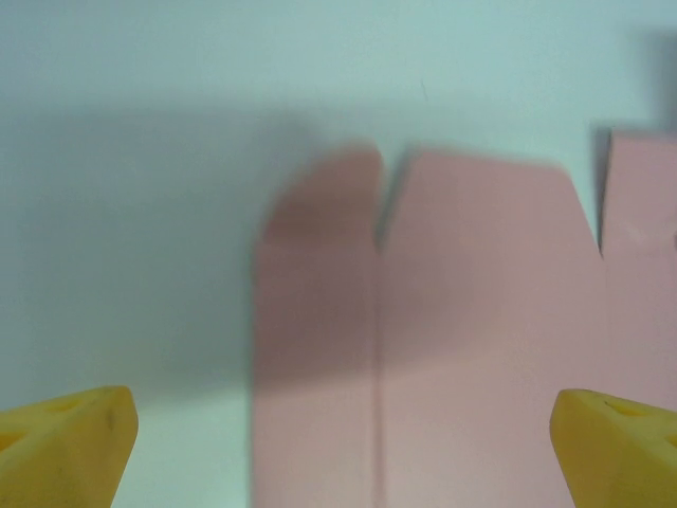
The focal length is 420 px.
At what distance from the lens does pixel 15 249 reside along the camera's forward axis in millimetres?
114

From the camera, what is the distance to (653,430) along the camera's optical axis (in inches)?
2.75

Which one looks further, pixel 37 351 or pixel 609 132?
pixel 609 132

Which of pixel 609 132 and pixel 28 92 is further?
pixel 609 132

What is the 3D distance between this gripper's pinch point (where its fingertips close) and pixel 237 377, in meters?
0.047

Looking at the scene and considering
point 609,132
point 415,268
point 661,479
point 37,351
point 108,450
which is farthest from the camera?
point 609,132

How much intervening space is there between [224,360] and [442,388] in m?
0.075

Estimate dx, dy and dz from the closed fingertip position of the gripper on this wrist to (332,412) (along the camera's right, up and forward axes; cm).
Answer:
(-0.3, -1.7, 4.1)

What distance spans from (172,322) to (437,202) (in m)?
0.098

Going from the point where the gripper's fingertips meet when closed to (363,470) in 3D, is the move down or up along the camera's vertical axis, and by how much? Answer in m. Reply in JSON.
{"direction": "down", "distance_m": 0.036}

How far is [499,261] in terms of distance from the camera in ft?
0.512

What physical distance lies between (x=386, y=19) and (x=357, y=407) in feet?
0.455

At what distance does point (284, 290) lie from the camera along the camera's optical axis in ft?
0.437

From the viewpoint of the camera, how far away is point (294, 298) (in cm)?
13.4

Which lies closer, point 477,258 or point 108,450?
point 108,450

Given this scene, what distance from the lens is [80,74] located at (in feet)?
0.402

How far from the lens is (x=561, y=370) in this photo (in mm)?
159

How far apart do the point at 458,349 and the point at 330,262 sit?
0.184ft

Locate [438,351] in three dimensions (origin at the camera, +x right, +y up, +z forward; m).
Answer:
(0.036, -0.034, 0.146)

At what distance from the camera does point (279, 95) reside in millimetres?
139

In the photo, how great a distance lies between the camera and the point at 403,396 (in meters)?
0.141

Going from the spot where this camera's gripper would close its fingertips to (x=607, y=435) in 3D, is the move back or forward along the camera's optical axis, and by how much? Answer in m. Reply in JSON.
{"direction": "back", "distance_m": 0.019}

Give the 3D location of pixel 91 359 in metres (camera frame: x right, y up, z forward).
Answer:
(-0.069, -0.030, 0.117)

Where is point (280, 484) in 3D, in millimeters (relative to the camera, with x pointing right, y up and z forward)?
(-17, -71, 127)

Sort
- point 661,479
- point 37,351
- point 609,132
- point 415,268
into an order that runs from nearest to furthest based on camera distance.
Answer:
point 661,479 < point 37,351 < point 415,268 < point 609,132

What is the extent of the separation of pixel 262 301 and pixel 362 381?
0.042 m

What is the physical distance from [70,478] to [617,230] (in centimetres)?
20.1
